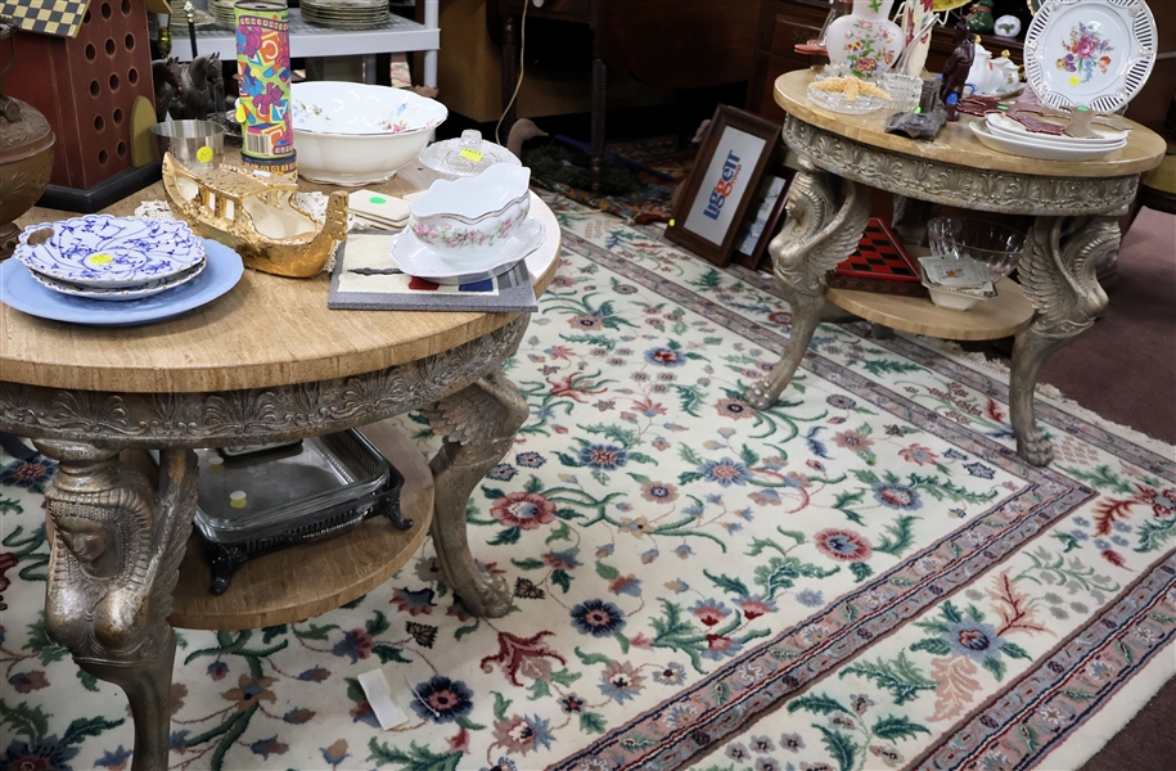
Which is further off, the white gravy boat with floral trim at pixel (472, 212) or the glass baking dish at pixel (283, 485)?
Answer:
The glass baking dish
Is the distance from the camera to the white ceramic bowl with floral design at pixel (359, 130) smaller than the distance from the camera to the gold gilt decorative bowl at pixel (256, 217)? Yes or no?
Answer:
No
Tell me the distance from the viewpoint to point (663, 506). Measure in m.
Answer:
Around 2.313 m
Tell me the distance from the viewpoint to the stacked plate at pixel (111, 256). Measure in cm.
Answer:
Around 146.4 cm
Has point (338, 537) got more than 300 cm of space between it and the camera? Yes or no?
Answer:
No
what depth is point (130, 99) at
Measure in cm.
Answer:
Around 181.4 cm
